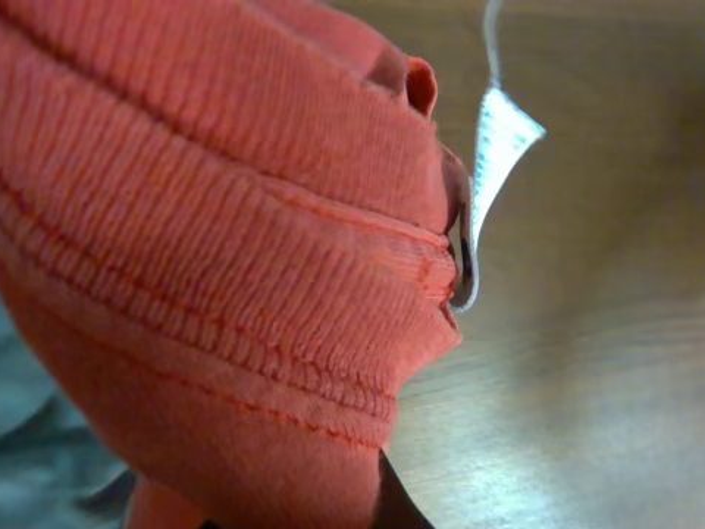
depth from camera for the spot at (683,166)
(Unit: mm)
419
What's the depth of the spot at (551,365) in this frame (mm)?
376
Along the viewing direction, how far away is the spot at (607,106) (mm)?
390
